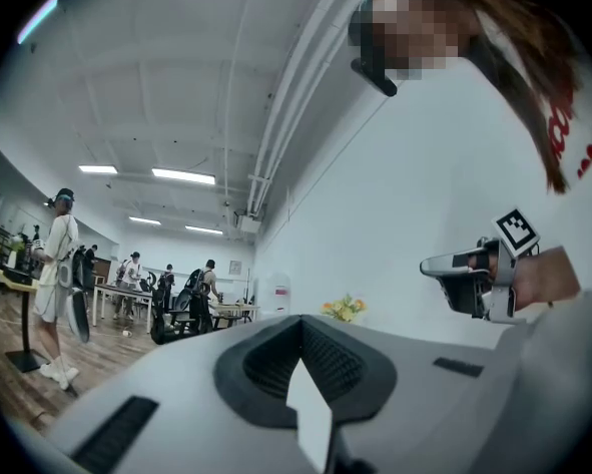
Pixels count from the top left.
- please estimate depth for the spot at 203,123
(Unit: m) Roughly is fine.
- ~2.1 m
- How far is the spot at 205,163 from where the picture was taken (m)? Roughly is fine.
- ~2.8 m
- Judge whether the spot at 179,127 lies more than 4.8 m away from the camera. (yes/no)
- no
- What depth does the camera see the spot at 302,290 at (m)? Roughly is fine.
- ~1.4 m
